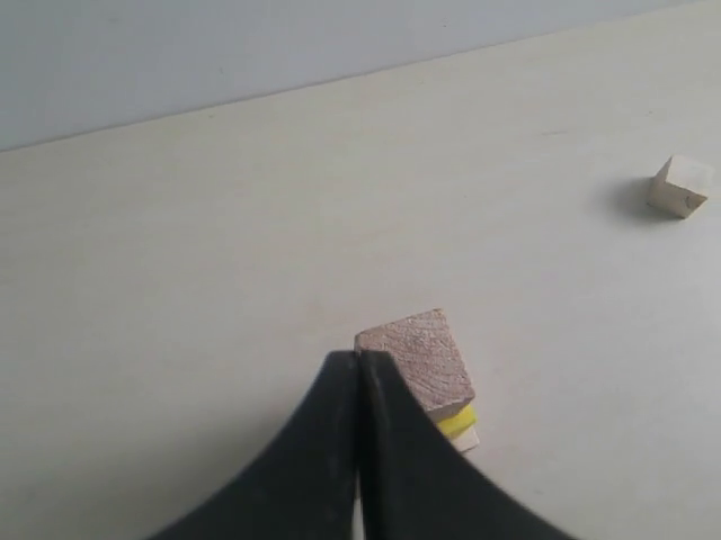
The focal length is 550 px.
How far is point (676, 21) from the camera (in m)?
0.696
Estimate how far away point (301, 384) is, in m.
0.468
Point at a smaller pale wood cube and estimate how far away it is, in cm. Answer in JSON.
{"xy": [682, 185], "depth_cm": 53.4}
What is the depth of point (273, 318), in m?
0.495
